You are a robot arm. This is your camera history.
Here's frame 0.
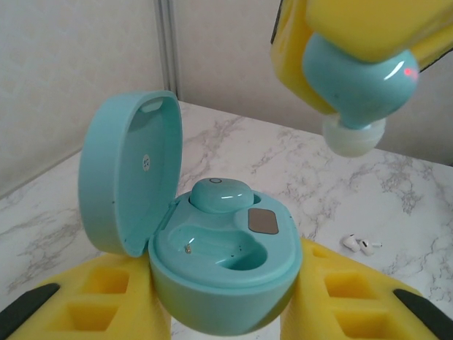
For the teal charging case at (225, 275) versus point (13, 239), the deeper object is point (13, 239).
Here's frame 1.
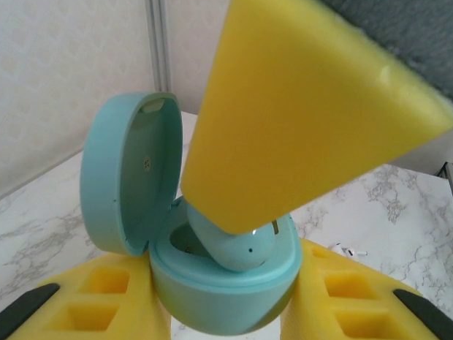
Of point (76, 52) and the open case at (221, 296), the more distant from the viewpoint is point (76, 52).
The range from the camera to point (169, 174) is 10.0 centimeters.
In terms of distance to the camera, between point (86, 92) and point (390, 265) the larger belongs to point (86, 92).
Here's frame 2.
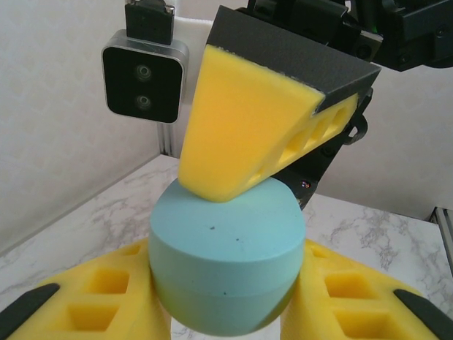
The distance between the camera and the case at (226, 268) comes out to 5.7 centimeters.
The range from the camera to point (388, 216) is 61.6 centimeters.
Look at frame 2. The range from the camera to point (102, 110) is 66.2 centimeters.
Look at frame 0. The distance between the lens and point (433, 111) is 59.4 centimeters.
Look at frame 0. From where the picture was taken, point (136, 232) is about 7.3 centimeters away.
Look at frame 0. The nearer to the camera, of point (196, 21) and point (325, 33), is point (325, 33).
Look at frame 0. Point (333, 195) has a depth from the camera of 49.0 centimeters.
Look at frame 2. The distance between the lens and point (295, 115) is 6.7 centimeters.
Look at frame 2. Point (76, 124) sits 60.5 centimeters from the camera.
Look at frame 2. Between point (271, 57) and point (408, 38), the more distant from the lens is point (408, 38).
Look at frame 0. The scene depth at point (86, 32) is 55.5 centimeters.
